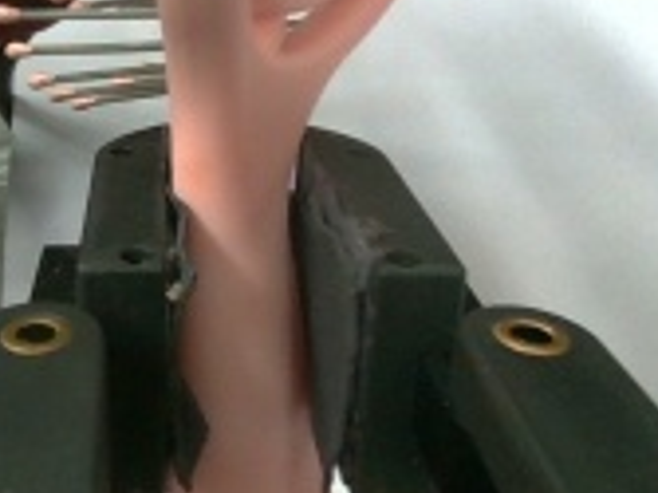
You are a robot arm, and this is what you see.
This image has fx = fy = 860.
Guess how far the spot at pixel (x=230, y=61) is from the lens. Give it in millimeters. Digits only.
81
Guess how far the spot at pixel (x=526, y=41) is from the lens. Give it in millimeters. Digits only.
354
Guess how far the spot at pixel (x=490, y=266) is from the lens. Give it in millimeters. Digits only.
282
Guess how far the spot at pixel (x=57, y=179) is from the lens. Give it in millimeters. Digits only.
346
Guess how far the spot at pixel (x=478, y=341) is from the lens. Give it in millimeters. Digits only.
77
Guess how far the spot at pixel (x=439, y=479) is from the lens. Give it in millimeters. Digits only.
83
